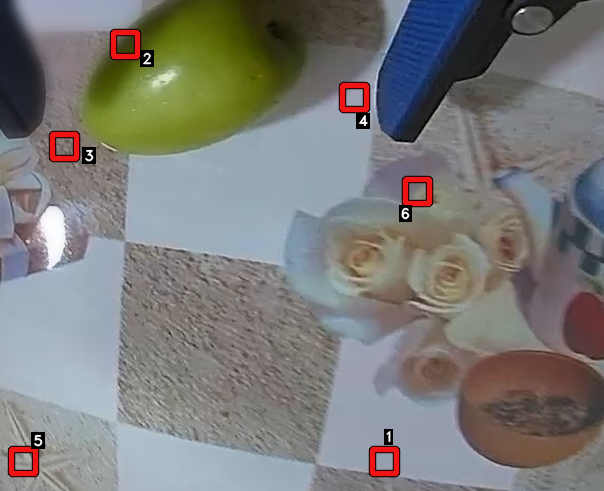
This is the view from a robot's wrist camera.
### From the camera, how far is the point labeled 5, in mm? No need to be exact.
Approximately 187 mm

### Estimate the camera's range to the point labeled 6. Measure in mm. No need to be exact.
Approximately 150 mm

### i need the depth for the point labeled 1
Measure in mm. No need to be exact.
Approximately 169 mm

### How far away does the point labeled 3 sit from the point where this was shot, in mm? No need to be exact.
Approximately 156 mm

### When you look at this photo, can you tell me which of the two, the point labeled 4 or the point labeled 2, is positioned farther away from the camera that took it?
The point labeled 4

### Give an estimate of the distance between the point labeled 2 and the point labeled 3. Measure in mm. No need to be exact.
Approximately 51 mm

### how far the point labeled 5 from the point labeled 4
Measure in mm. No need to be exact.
Approximately 175 mm

